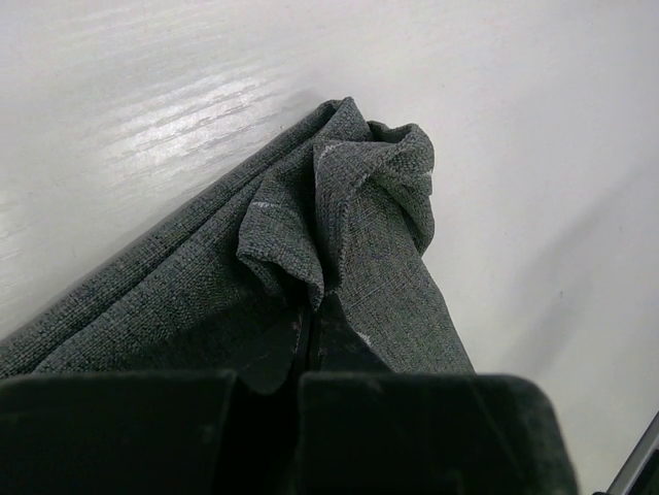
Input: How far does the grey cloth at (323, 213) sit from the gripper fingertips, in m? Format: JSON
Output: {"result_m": 0.033}
